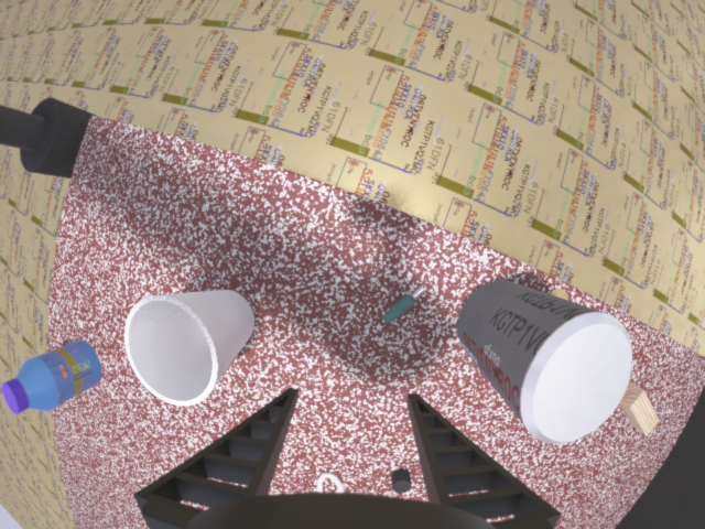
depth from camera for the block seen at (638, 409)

20.0 centimetres

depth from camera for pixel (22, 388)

16.1 centimetres

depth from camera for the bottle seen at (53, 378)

19.2 centimetres

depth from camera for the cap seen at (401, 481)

23.0 centimetres

